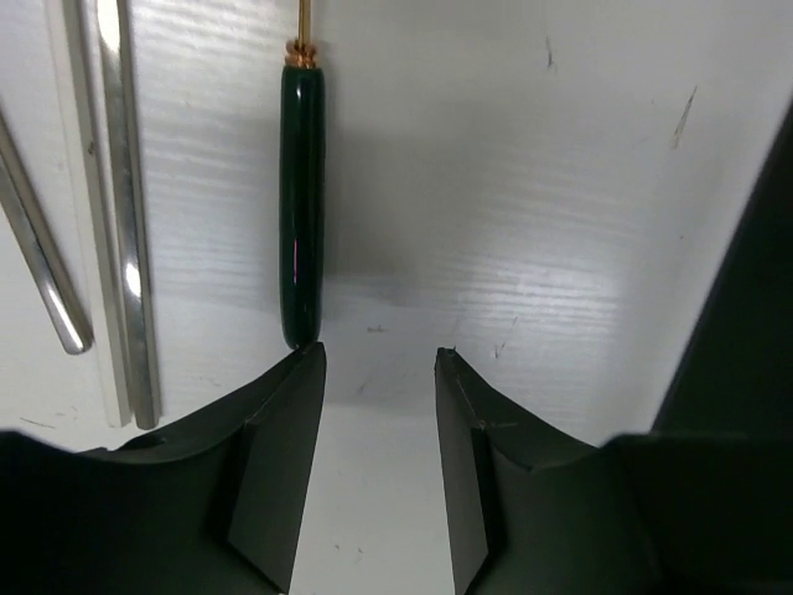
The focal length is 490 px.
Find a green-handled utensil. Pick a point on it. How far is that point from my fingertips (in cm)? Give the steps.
Where the fingertips would meet: at (376, 356), depth ≈ 14.9 cm
Green-handled utensil: at (301, 211), depth ≈ 13.3 cm
Ahead = object depth − fingertip depth = 13.3 − 14.9 = -1.6 cm
Right of the fingertips ≈ -2.0 cm
Down from the fingertips ≈ -4.1 cm
Total distance = √(ahead² + right² + down²) = √((-1.6)² + (-2.0)² + (-4.1)²) = 4.8 cm
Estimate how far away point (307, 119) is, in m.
0.121
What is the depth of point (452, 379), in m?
0.111
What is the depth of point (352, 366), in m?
0.173
